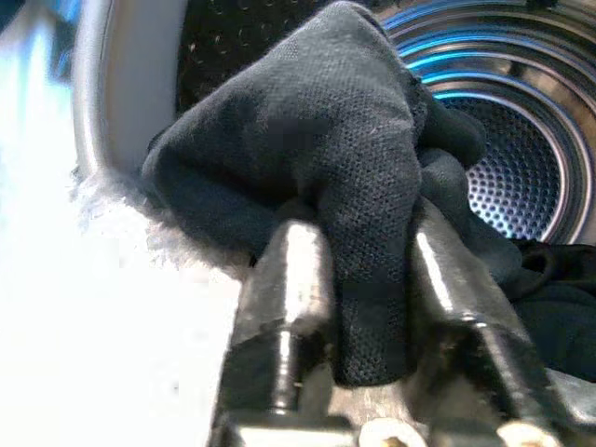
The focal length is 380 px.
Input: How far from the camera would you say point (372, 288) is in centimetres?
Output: 6.6 centimeters.
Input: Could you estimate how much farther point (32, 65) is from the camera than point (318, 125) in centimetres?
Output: 13.0 centimeters.
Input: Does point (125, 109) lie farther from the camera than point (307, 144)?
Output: Yes.
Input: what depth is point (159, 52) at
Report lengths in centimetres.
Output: 25.9 centimeters.
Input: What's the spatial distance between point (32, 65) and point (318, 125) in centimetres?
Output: 20.9 centimeters.
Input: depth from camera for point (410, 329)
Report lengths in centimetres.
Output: 6.4 centimeters.
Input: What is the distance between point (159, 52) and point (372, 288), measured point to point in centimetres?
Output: 25.6 centimeters.
